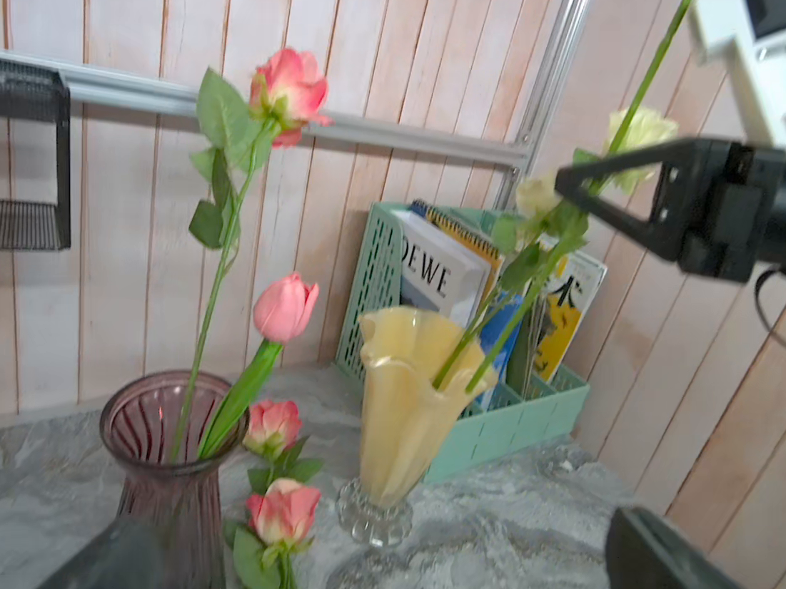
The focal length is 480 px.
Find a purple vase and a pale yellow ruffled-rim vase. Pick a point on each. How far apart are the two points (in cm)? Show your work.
Purple vase: at (172, 498), depth ≈ 32.0 cm
Pale yellow ruffled-rim vase: at (410, 414), depth ≈ 45.0 cm
Offset across the image ≈ 16.6 cm
Depth offset = 45.0 - 32.0 = 13.0 cm
Distance = sqrt(offset across the image^2 + depth offset^2) = sqrt(16.6^2 + 13.0^2) = 21.1 cm
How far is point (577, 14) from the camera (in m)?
0.81
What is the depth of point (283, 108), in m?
0.40
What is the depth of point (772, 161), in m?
0.22
